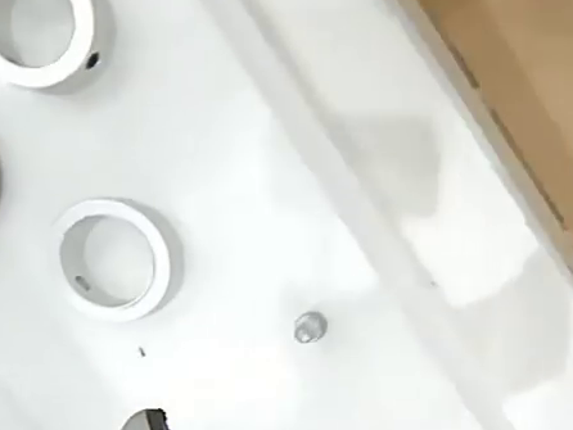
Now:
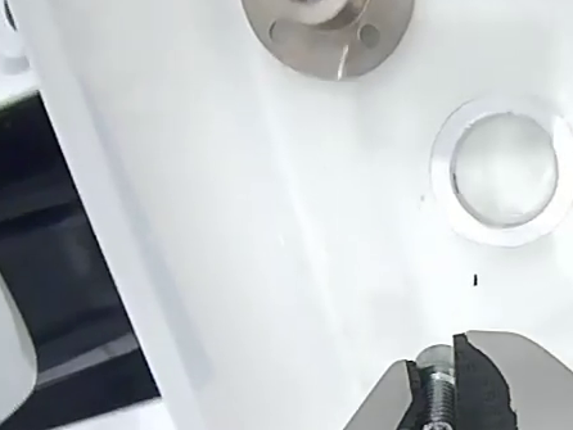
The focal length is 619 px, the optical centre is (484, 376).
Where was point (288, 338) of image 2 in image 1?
out of view
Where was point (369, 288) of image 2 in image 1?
[63, 388]
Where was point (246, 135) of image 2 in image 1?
out of view
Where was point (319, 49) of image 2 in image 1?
out of view
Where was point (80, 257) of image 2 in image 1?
out of view
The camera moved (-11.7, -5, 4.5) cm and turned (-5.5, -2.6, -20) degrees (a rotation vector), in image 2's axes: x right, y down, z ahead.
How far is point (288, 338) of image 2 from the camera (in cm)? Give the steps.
In image 1: out of view, so can't triangulate
Depth ≈ 24.6 cm
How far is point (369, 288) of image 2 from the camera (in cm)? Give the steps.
In image 1: (63, 388)
Lens distortion: small
Corrected for the turn = (63, 388) rotated by (5.5, 2.6, 20) degrees = (128, 192)
Shift in x = 128 - 369 = -241 px
Pixels from centre = 128 - 484 = -356 px
Depth = (focal length * move right - pixels from centre * move ahead) / shift = (619 * (-11.7) - (-356) * 4.5) / (-241) = (-7242.3 - (-1602)) / (-241) = -5640.3 / (-241) = 23.4 cm
